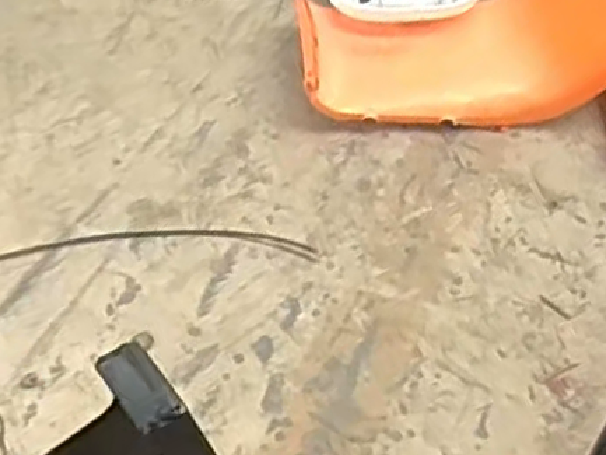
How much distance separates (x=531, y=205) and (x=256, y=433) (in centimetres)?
53.1

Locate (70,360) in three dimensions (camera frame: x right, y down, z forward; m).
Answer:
(-0.275, 0.161, 1.124)

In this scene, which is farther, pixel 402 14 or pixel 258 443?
pixel 402 14

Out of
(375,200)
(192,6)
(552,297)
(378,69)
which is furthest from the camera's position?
(192,6)

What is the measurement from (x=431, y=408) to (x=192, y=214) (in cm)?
44.8

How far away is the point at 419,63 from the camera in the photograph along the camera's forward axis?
1.461 m

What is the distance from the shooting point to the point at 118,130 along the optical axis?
1.411m

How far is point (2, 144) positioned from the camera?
138.7 centimetres

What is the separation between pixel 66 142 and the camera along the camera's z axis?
139.0cm

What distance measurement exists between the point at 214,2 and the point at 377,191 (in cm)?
52.3

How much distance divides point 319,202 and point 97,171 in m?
0.324

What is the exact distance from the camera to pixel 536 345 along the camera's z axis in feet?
3.691

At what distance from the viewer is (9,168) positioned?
4.426 feet

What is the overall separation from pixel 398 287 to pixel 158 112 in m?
0.494

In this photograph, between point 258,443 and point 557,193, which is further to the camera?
point 557,193

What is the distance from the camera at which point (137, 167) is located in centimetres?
135.8

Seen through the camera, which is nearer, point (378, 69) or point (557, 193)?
point (557, 193)

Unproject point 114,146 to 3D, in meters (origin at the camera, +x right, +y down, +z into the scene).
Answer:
(-0.275, -0.119, 1.385)

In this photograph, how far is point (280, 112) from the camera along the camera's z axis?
144.7cm

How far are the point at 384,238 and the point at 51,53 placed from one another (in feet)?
2.128

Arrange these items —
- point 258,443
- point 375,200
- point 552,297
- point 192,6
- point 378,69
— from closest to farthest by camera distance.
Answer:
1. point 258,443
2. point 552,297
3. point 375,200
4. point 378,69
5. point 192,6

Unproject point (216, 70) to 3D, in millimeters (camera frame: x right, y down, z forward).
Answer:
(-137, -255, 1511)

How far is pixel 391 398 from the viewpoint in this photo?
1.086 meters
